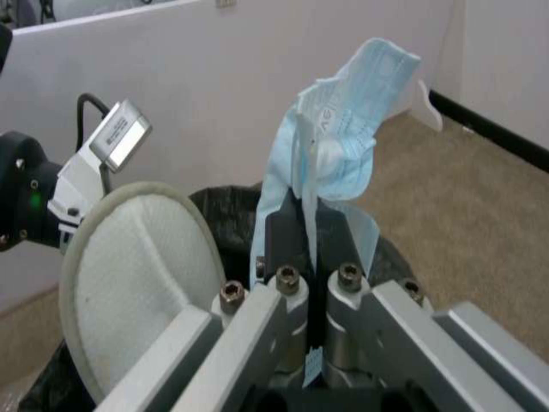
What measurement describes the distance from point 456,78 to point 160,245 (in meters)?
1.20

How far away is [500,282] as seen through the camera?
0.65m

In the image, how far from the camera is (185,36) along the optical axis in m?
0.58

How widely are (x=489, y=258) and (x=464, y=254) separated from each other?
0.06 m

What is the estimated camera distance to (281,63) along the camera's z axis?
72.6 cm

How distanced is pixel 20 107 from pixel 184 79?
0.957 feet

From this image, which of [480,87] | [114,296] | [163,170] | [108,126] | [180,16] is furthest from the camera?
[480,87]

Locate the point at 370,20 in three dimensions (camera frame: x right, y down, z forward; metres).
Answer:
(0.282, -0.409, 0.821)

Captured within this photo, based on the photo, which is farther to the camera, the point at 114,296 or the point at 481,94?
the point at 481,94

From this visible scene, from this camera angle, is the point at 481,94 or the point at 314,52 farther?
the point at 481,94

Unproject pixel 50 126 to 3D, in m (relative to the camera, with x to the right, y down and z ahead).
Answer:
(-0.429, -0.112, 0.526)

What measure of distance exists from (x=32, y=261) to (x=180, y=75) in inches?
17.81

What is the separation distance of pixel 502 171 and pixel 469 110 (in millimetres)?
230

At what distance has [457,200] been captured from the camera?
0.82m

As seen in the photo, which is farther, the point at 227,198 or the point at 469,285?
the point at 469,285

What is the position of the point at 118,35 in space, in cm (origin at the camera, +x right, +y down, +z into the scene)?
(-29.7, -24.0, 52.3)

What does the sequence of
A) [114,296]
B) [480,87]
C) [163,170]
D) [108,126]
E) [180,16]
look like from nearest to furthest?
[114,296] < [108,126] < [180,16] < [163,170] < [480,87]

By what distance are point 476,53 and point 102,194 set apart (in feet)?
3.89

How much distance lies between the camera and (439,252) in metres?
0.71

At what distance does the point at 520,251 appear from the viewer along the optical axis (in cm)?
69.7

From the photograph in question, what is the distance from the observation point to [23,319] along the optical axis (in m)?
0.64

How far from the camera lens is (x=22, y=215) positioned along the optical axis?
0.654ft

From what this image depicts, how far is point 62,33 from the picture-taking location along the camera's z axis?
48.2 cm
